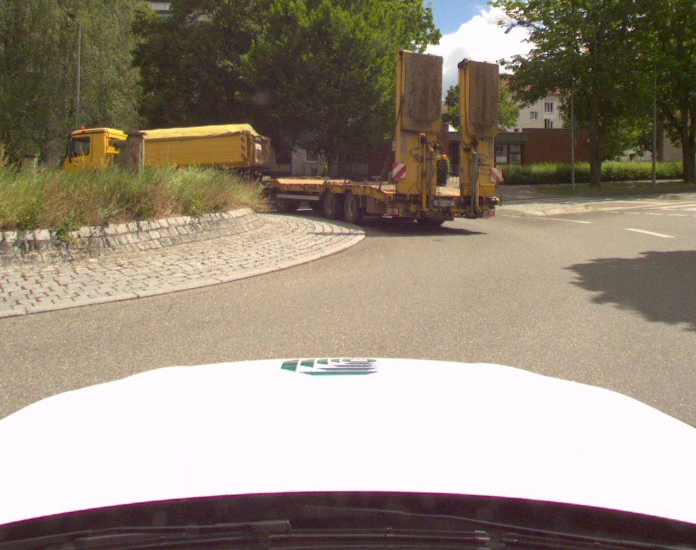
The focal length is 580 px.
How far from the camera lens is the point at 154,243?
8.29 meters

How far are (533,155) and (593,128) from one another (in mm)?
13460

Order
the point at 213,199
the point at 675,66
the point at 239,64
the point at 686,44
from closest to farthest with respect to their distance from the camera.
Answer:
the point at 213,199 → the point at 239,64 → the point at 675,66 → the point at 686,44

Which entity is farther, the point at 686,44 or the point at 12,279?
the point at 686,44

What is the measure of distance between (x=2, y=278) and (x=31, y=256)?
81 centimetres

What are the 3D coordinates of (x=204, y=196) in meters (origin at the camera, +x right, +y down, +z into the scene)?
(-2.44, -1.30, 9.70)

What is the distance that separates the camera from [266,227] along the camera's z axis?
11.1m

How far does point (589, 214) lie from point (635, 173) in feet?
80.5

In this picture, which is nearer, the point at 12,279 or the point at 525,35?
the point at 12,279

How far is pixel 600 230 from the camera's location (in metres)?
13.1

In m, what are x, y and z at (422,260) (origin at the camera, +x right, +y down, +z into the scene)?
(1.03, -0.24, 8.47)

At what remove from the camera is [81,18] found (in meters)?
25.8

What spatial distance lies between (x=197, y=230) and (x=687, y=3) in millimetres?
27096

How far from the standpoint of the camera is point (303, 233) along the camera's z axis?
34.6ft

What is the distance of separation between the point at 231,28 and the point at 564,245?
2343 centimetres

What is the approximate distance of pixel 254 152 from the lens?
1970 centimetres

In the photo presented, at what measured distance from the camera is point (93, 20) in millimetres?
26017

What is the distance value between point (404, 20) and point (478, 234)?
20572 millimetres

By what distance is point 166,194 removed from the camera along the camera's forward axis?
29.9 ft

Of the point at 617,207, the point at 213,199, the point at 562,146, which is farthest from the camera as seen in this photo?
the point at 562,146

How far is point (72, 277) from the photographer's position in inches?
251

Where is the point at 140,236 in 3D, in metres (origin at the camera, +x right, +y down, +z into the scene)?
(-2.94, -0.55, 8.22)

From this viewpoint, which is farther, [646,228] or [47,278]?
[646,228]
